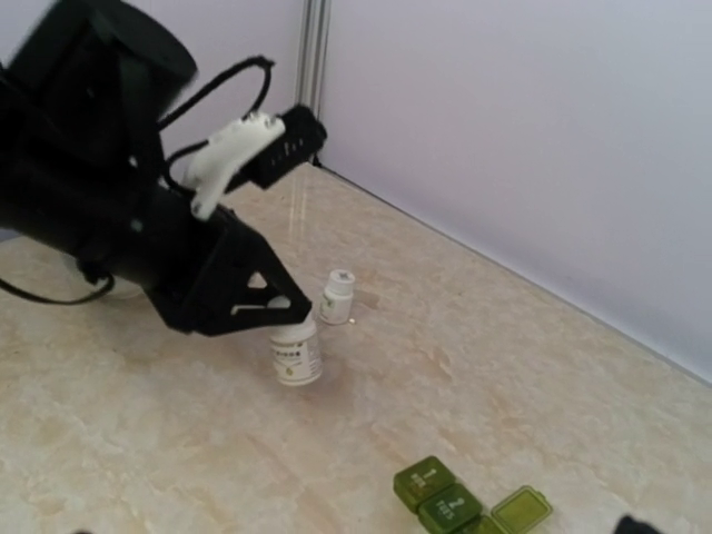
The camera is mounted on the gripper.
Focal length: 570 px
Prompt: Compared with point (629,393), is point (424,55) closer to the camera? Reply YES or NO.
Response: NO.

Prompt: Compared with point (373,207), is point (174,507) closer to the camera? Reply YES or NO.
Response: YES.

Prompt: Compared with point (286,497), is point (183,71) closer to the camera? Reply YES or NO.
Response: YES.

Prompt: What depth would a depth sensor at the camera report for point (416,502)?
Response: About 14.7 in.

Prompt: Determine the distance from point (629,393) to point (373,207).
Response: About 17.0 in.

